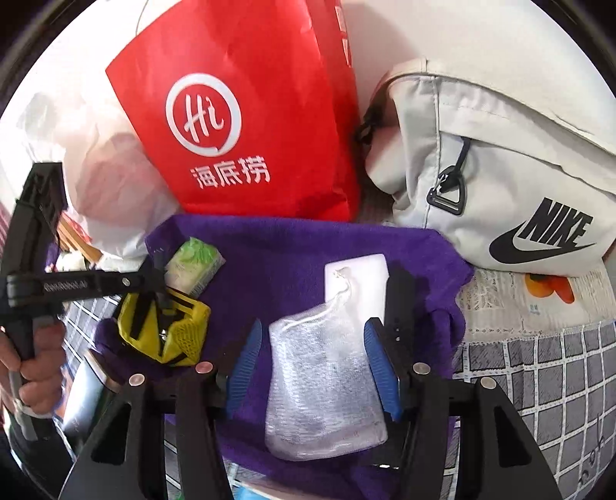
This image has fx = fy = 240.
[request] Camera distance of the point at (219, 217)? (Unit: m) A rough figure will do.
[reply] About 0.26 m from the camera.
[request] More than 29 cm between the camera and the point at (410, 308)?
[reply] No.
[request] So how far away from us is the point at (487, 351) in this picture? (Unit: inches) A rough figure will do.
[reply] Around 6 in.
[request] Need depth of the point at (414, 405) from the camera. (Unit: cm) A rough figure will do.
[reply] It's about 6 cm away.
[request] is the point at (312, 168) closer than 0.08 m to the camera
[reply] No.
